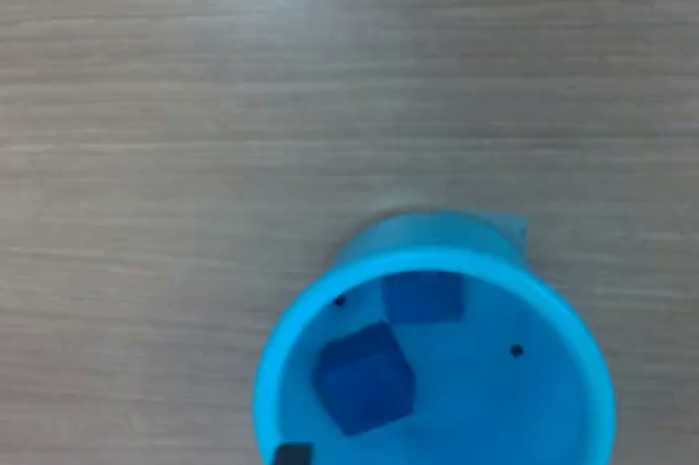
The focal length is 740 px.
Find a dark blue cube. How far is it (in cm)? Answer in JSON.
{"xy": [364, 375], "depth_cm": 24.8}
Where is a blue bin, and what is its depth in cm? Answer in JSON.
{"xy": [509, 419], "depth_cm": 25.9}
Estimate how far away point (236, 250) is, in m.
0.276
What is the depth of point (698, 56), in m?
0.247
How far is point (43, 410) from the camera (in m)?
0.300
